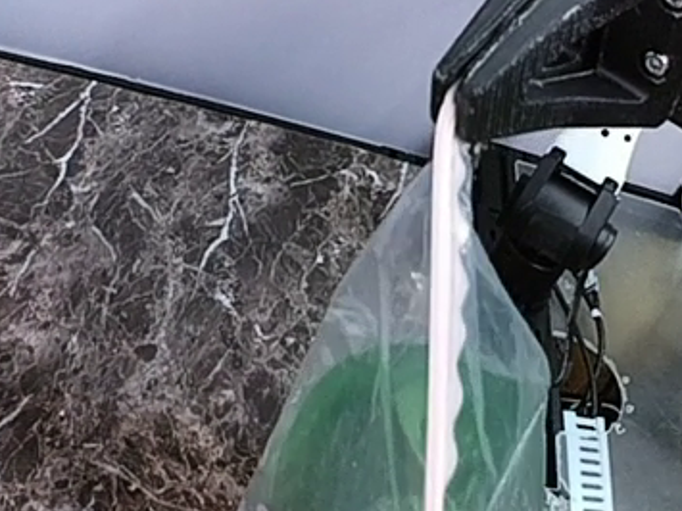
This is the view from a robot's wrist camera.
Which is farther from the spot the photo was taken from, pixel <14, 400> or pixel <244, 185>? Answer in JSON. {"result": "pixel <244, 185>"}
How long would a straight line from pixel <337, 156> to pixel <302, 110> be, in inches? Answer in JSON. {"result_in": 3.8}
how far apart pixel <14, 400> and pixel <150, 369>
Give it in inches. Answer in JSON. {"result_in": 4.0}
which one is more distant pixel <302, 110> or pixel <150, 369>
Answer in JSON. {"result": "pixel <302, 110>"}
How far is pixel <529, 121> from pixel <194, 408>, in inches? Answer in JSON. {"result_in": 14.4}
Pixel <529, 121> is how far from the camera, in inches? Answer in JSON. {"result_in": 5.5}
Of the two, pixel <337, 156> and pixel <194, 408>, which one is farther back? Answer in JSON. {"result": "pixel <337, 156>"}
